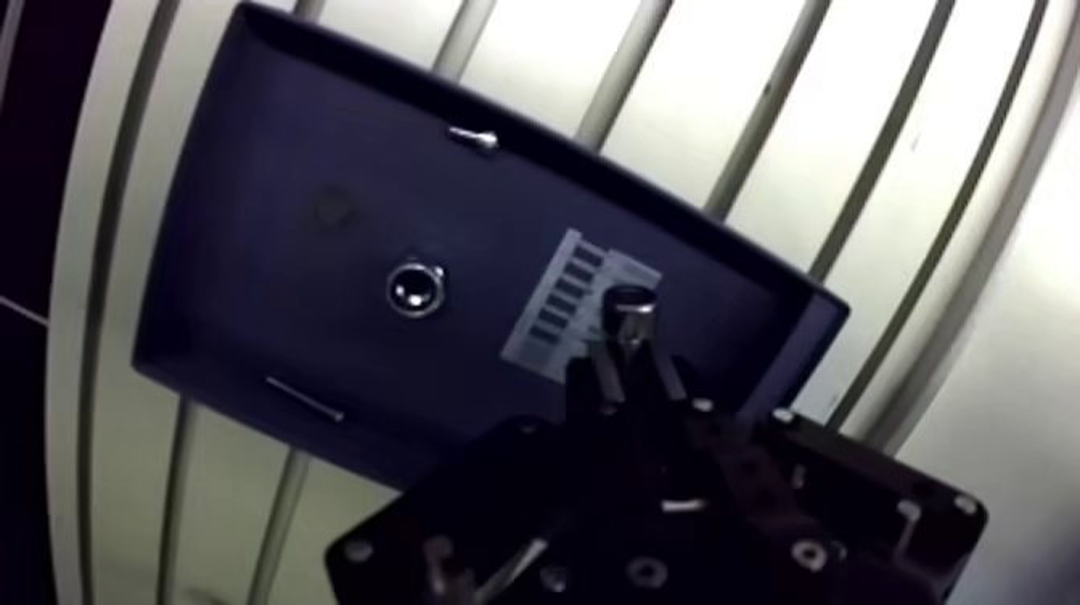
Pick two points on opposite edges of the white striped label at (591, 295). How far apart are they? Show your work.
Actual span ≈ 5.0 cm
Opposite edges: (547, 377), (616, 250)
Span in the image = √((616 − 547)² + (377 − 250)²) = 145 px
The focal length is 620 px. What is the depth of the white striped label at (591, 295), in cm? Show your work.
Distance = focal length × actual span / span in the image = 620 × 5.0 / 145 = 21.4 cm
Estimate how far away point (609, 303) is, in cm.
18.4
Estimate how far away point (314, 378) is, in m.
0.211
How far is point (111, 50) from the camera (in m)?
0.168
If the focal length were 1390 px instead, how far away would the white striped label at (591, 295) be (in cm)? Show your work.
Distance = focal length × actual span / span in the image = 1390 × 5.0 / 145 = 47.9 cm
